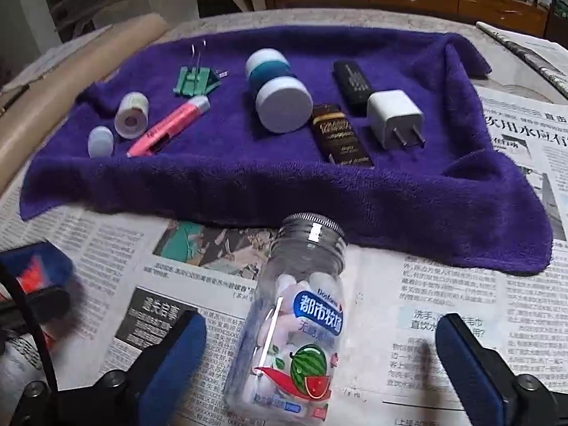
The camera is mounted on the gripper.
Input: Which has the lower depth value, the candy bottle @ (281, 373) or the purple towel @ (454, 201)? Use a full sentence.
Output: Weighing the candy bottle @ (281, 373) against the purple towel @ (454, 201) for camera distance, the nearer is the candy bottle.
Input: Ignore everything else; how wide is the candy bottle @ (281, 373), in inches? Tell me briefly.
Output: Width-wise, the candy bottle @ (281, 373) comes in at 1.3 in.
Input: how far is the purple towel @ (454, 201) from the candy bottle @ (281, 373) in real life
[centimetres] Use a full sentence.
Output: The 3D distance between the candy bottle @ (281, 373) and the purple towel @ (454, 201) comes to 9.8 cm.
